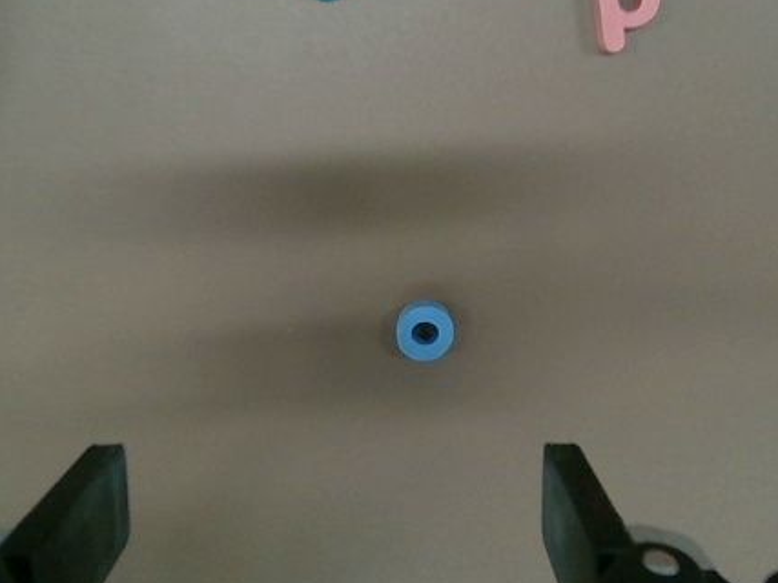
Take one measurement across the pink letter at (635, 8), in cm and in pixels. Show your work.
Physical size ≈ 2.5 cm
Endpoints: (597, 10), (659, 7)
Size in the image = √((659 − 597)² + (10 − 7)²) = 62 px
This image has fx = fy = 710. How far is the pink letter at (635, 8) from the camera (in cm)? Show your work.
Depth = focal length × physical size ÷ size in the image = 710 × 2.5 ÷ 62 = 28.6 cm
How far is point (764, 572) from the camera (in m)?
0.344
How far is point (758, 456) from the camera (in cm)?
33.1
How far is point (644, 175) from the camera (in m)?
0.301
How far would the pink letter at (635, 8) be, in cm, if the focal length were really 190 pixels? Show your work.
Depth = focal length × physical size ÷ size in the image = 190 × 2.5 ÷ 62 = 7.7 cm
